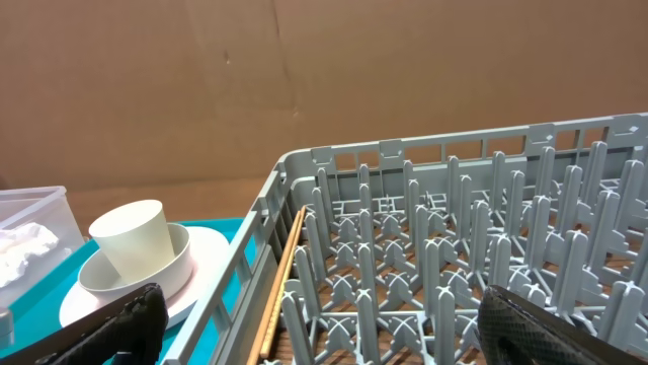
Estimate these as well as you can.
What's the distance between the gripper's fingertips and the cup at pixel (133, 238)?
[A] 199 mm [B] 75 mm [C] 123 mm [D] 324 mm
D
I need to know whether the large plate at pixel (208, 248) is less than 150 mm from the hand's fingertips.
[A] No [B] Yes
A
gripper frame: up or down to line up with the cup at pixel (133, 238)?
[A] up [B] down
B
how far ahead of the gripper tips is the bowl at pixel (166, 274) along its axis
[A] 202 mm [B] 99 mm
A
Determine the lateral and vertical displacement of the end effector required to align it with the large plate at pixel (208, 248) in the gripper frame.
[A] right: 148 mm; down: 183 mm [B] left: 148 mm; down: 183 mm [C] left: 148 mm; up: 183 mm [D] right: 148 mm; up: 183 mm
B
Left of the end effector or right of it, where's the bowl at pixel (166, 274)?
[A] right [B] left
B
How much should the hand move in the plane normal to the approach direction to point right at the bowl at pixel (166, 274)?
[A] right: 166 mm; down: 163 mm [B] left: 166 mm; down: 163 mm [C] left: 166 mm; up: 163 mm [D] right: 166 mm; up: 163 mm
B
